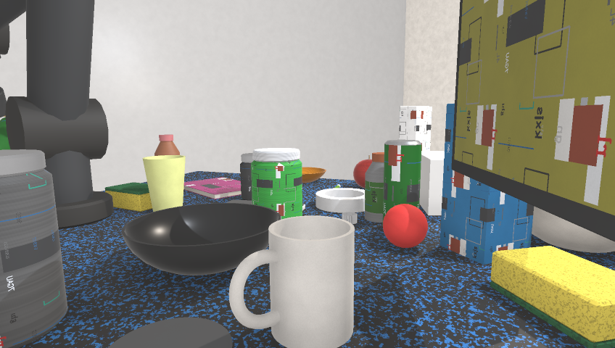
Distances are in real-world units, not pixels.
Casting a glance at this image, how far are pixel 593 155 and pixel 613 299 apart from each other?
0.528 ft

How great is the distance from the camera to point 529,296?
31.9 centimetres

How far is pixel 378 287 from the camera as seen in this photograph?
1.208 ft

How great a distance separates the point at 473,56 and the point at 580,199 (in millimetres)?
180

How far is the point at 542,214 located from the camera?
447mm

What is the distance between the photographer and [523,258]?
0.343 m

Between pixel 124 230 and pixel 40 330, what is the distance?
0.421 ft

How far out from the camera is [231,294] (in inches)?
9.90

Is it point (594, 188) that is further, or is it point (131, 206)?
point (131, 206)

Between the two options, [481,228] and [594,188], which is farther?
[481,228]

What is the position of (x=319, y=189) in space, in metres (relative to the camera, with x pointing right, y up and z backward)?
(0.028, -0.037, -0.866)

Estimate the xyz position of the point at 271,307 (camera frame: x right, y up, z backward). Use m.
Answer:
(-0.028, -0.104, -0.287)

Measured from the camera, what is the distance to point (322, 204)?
0.674 metres

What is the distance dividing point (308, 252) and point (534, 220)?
35.1cm

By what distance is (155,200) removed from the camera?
0.652 meters

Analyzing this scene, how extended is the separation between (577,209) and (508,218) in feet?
0.859

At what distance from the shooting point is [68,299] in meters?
0.350

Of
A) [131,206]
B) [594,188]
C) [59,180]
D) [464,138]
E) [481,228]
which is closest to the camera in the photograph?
[594,188]

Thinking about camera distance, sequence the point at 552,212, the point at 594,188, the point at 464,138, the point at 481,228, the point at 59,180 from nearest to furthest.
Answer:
the point at 594,188, the point at 552,212, the point at 464,138, the point at 481,228, the point at 59,180

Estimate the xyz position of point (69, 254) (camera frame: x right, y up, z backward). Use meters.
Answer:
(-0.302, -0.102, -0.467)

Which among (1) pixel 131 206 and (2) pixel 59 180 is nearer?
(2) pixel 59 180

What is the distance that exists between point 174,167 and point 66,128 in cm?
17.0

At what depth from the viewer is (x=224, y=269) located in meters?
0.382
